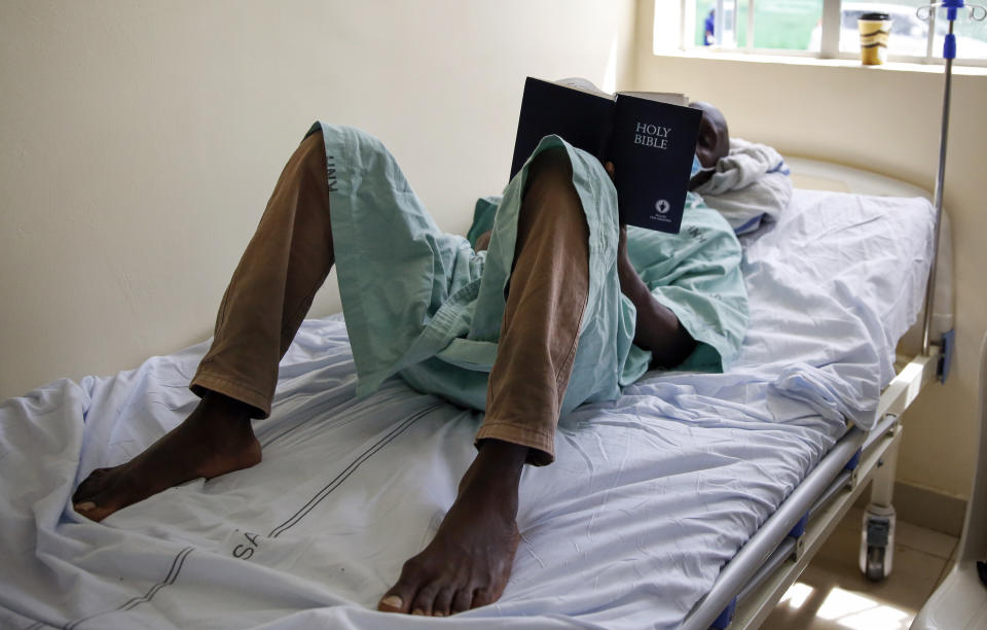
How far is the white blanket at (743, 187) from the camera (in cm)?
202.3
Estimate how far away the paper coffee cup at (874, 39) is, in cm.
223.6
